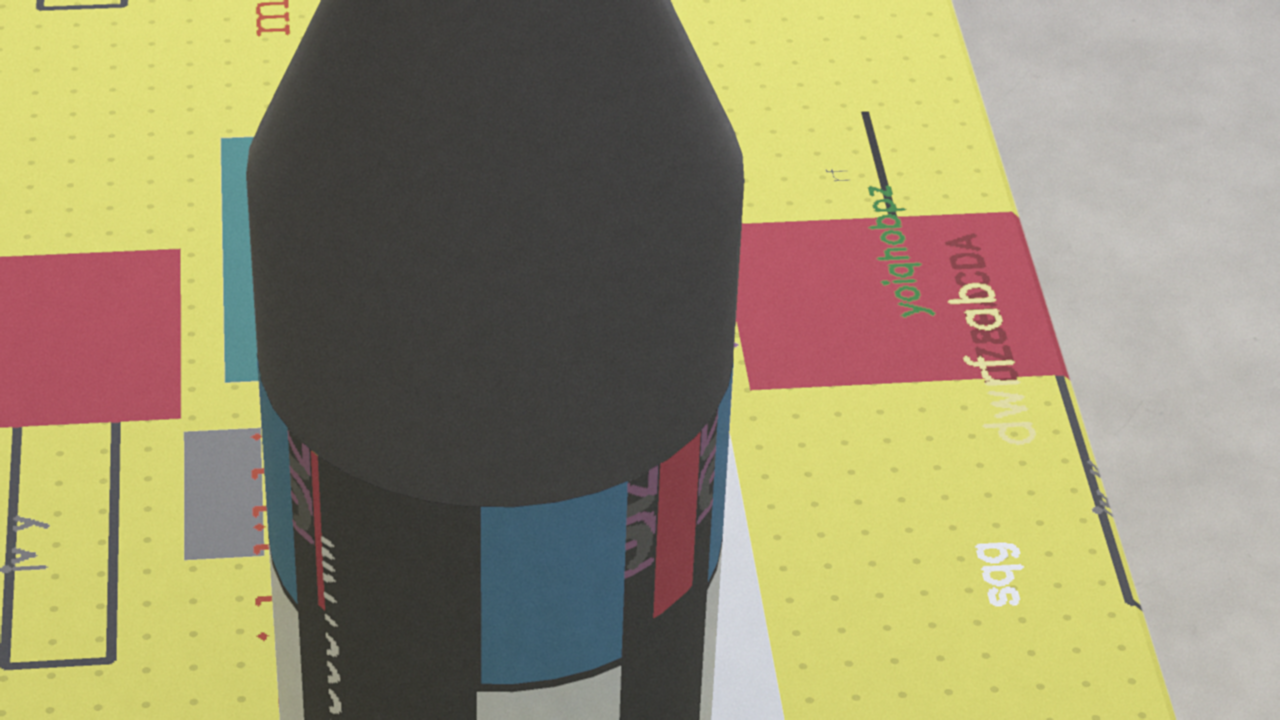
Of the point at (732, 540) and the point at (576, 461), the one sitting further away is the point at (732, 540).
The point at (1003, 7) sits 202.8 cm from the camera.
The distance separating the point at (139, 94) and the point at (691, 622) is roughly 33.4 cm.
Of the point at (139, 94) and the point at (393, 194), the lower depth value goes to the point at (393, 194).
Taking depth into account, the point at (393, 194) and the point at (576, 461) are 5.2 cm apart.
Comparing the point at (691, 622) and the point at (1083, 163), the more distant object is the point at (1083, 163).
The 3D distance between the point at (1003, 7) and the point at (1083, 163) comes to 16.1 cm.
